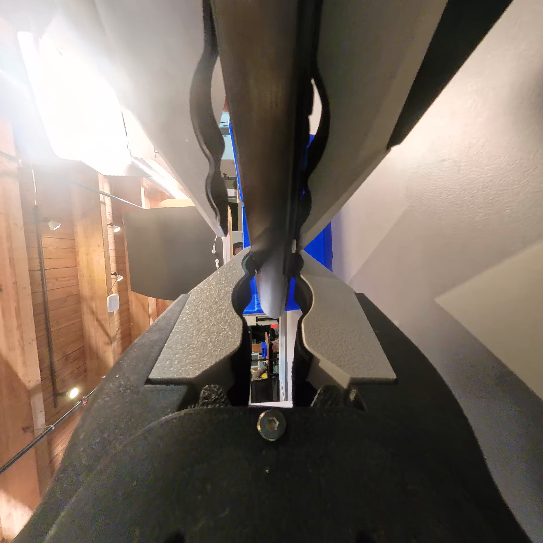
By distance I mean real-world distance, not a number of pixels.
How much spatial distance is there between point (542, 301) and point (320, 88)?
8.5cm

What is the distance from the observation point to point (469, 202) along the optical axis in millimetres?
83

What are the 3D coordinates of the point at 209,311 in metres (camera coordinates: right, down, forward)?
(-0.023, 0.015, 0.085)

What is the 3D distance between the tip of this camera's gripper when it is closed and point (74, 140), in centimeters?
61.1

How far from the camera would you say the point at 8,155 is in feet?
5.981

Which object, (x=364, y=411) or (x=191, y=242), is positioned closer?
(x=364, y=411)

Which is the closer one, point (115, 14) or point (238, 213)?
point (115, 14)

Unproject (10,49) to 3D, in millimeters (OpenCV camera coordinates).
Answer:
(-1843, -1564, 1608)

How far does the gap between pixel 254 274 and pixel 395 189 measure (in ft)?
0.299

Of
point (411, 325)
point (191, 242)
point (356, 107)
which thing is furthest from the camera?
point (191, 242)

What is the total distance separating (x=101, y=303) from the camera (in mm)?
3299

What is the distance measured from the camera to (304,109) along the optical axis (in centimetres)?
6.4

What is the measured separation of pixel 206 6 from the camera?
49mm

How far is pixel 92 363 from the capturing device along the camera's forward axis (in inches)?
131.97

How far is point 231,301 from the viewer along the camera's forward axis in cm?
9.0

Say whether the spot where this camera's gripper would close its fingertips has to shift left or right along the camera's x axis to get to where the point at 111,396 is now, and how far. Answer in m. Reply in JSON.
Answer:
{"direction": "left", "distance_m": 0.042}

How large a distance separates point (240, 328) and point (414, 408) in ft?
0.173

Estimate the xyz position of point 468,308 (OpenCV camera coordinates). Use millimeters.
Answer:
(74, 14, 85)

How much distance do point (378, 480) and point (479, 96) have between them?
118 mm

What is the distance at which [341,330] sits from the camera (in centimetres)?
7.7

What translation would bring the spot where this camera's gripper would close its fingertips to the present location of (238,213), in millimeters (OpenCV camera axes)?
(-495, -845, 3240)

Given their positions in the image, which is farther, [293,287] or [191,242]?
[191,242]

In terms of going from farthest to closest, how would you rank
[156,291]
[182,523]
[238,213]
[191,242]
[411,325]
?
[238,213]
[156,291]
[191,242]
[411,325]
[182,523]

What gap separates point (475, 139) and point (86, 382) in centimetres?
461.1

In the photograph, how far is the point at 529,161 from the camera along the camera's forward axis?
65 mm

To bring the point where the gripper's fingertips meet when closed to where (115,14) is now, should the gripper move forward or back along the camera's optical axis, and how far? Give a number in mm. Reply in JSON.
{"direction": "back", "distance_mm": 100}

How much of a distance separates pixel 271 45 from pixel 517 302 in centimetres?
9.7
